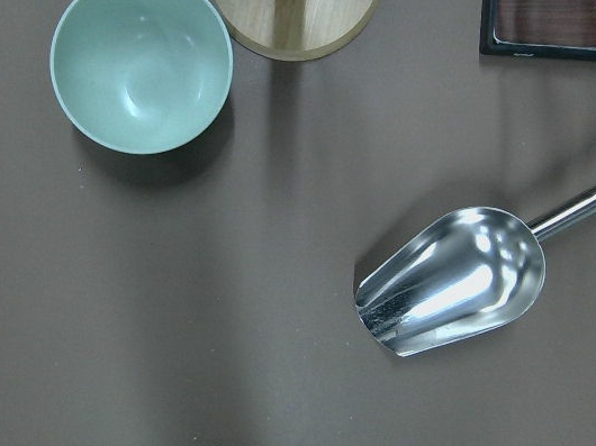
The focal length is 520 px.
So how far away from us is the surface at x=210, y=142 in this picture? Use m.

About 0.439 m

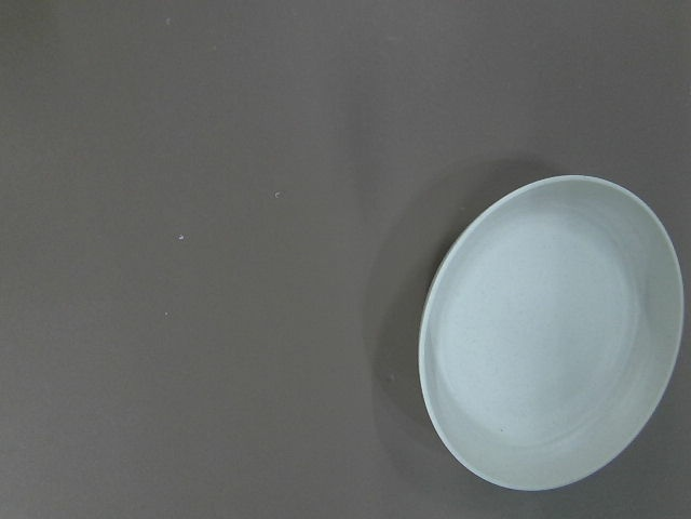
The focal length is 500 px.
So how far away from us is the surface at x=132, y=477 in this picture? Use m.

About 0.265 m

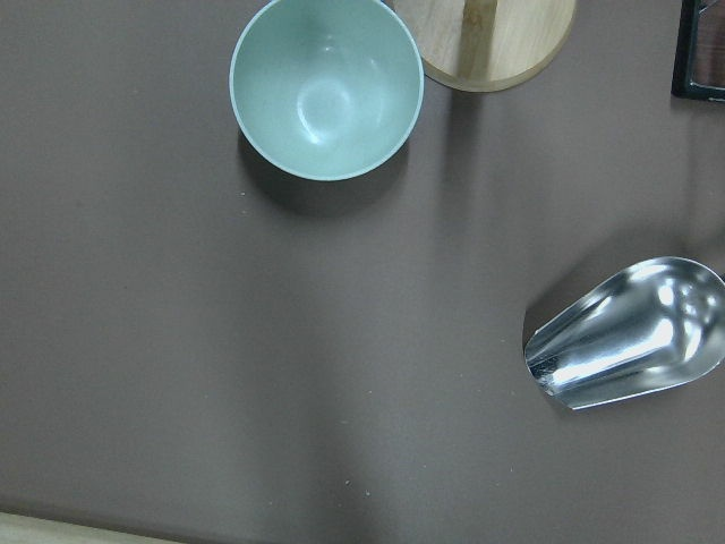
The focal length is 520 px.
So how far away from us is the surface at x=390, y=354 in this picture? Use m.

About 0.425 m

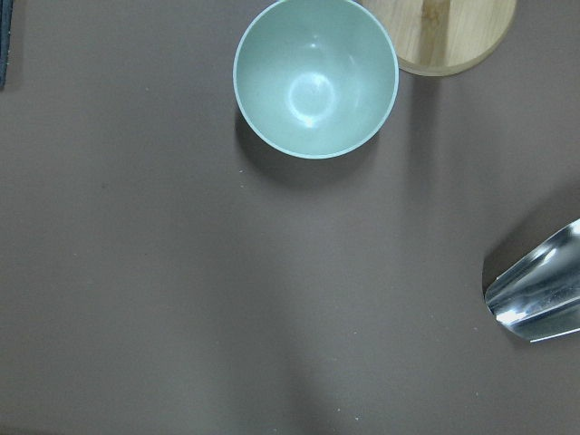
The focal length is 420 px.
So how far away from us is the surface at x=115, y=286 in this picture? Use m.

About 0.403 m

